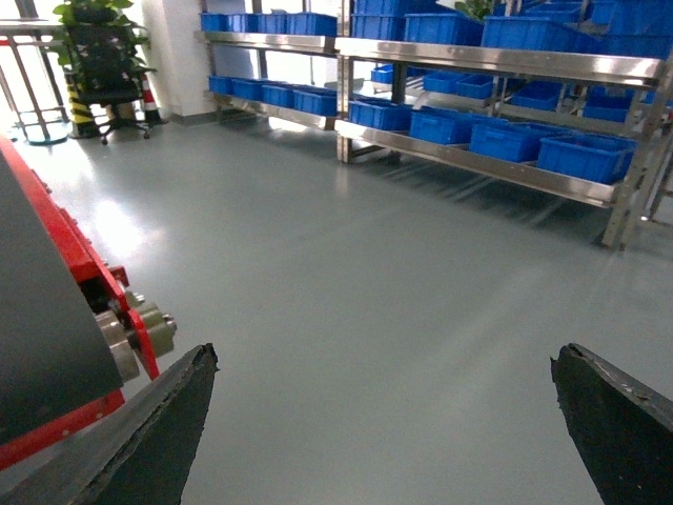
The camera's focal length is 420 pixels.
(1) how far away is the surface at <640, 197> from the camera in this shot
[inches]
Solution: Somewhere near 81.9 in.
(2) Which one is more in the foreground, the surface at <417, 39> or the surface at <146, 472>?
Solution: The surface at <146, 472> is closer.
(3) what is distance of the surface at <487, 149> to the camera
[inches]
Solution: 94.8 in or so.
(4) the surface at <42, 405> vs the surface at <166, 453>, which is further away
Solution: The surface at <42, 405> is farther.
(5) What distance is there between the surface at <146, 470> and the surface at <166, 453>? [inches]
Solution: The distance is about 0.3 in.
